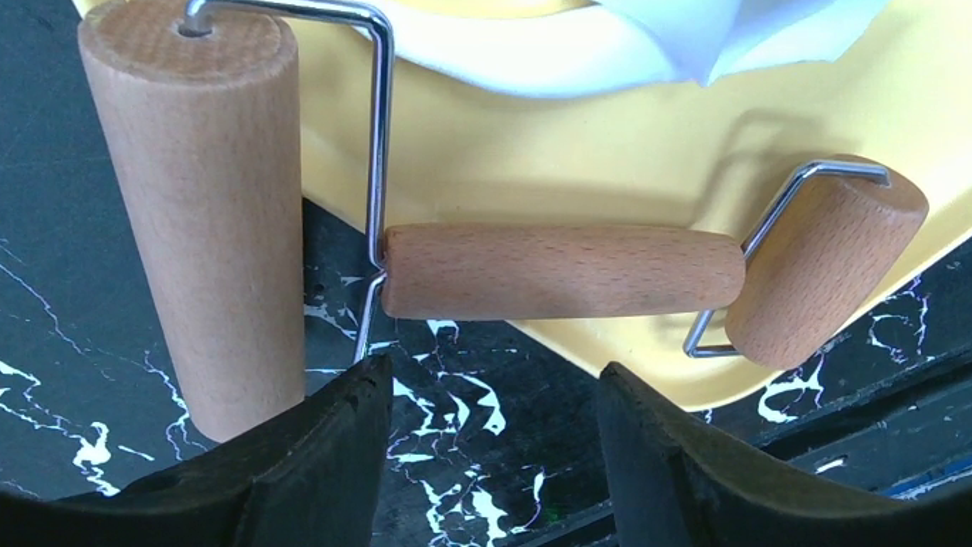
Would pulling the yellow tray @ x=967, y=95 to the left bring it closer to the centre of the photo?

yes

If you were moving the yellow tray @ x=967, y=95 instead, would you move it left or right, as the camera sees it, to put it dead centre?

left

